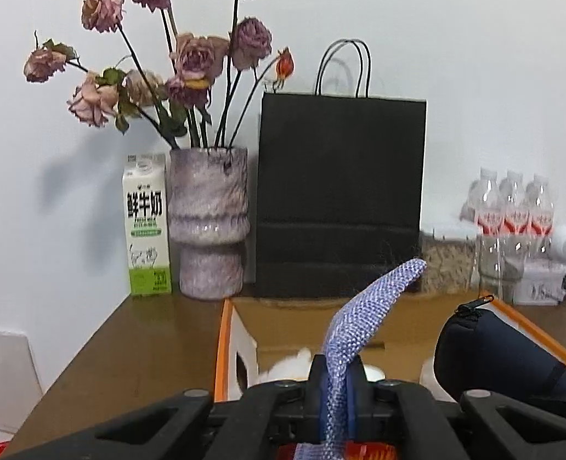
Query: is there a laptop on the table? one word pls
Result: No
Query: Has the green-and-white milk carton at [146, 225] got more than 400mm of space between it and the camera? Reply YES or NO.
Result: YES
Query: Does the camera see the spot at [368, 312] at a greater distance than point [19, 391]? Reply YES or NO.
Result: NO
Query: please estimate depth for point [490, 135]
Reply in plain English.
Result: The camera sees point [490, 135] at a depth of 703mm.
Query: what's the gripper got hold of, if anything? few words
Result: a lilac woven cloth
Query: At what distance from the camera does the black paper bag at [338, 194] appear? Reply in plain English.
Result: The depth of the black paper bag at [338, 194] is 626mm.
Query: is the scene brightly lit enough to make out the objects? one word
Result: Yes
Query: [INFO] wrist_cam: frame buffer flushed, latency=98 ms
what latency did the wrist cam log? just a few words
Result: 98 ms
